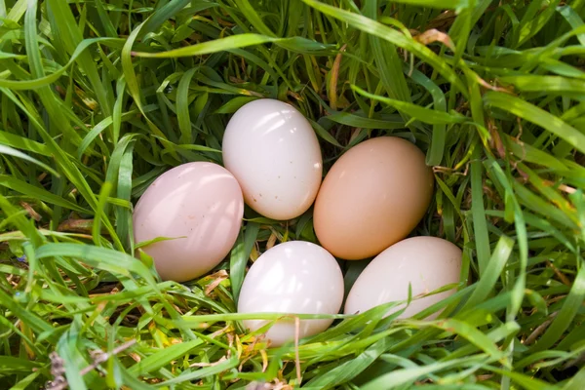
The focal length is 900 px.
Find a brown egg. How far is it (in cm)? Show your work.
Location: (372, 198)
Edges: (326, 249), (417, 148)
Apparent span = √((417 - 326)² + (249 - 148)²) = 136 px
Actual span ≈ 5.7 cm
Depth = focal length · actual span / apparent span = 900 · 5.7 / 136 = 37.7 cm
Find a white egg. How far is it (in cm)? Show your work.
Location: (273, 158)
Edges: (253, 101), (295, 216)
Apparent span = √((295 - 253)² + (216 - 101)²) = 122 px
Actual span ≈ 5.3 cm
Depth = focal length · actual span / apparent span = 900 · 5.3 / 122 = 39.1 cm
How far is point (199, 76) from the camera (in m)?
0.398
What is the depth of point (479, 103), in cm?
33.1
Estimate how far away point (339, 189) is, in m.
0.382
